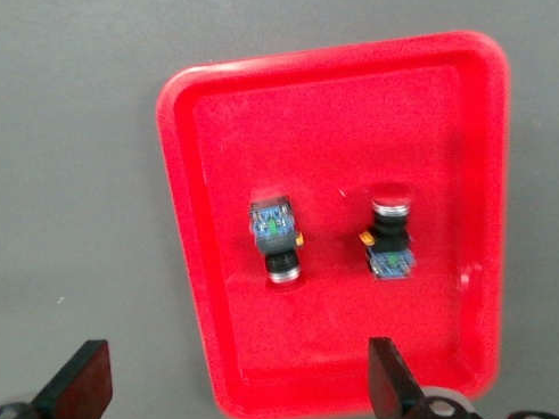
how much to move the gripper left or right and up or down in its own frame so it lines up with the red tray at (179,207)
6.1 cm to the left, then 4.0 cm up
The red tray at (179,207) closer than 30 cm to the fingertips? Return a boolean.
True
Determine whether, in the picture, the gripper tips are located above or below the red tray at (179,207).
Below
